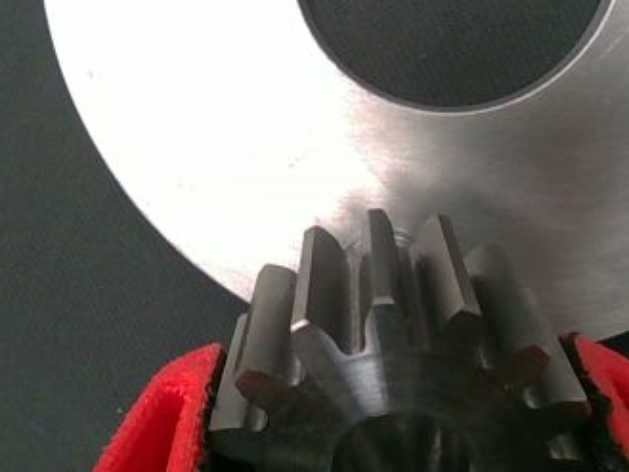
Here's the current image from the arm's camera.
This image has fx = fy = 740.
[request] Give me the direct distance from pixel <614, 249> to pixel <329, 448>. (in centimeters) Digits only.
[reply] 6.5
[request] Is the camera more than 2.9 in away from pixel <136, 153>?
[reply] yes
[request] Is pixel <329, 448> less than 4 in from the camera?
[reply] yes
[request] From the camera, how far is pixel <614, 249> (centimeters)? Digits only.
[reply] 12.0
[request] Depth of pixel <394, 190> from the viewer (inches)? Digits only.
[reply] 4.8
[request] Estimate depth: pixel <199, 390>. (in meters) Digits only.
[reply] 0.084
